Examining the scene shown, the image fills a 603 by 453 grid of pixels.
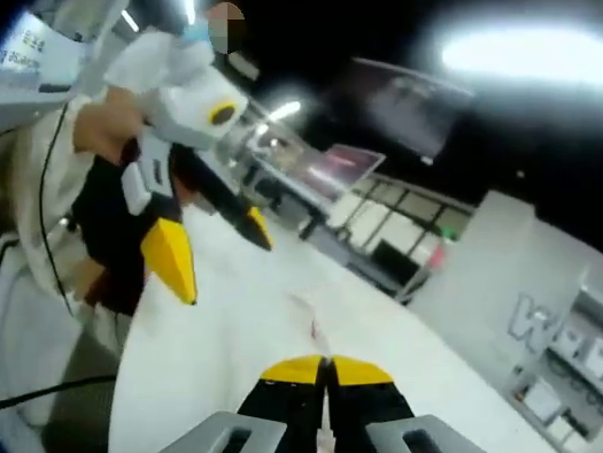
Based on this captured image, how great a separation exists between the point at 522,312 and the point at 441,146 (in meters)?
2.43

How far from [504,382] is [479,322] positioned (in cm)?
77.6

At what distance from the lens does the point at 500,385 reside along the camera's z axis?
141.8 centimetres

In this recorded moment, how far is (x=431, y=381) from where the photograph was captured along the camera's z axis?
0.34 metres

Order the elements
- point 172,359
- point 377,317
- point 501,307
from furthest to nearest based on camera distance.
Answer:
1. point 501,307
2. point 377,317
3. point 172,359

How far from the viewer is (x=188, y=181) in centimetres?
23.3

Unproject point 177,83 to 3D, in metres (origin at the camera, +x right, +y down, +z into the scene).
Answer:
(-0.098, -0.112, 0.148)

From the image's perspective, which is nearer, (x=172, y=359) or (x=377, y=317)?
(x=172, y=359)

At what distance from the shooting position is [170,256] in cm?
12.8

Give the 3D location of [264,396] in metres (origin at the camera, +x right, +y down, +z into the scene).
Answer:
(-0.013, 0.057, 0.067)

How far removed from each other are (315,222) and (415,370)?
0.65 meters

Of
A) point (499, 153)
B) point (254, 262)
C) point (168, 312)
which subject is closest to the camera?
point (168, 312)

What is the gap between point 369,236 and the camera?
4.46 m

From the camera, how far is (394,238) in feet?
13.26

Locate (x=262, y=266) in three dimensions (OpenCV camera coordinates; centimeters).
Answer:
(-5.7, 5.7, 34.8)

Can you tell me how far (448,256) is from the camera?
256.1 cm

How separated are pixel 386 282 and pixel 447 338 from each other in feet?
3.27

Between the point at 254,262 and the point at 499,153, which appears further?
the point at 499,153

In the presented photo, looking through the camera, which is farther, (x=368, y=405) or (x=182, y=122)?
(x=182, y=122)

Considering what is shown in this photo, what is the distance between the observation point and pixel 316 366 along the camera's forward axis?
3.59 inches

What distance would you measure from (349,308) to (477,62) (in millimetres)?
2034

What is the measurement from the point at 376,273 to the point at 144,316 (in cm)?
265.5

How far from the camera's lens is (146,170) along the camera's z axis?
13.9cm
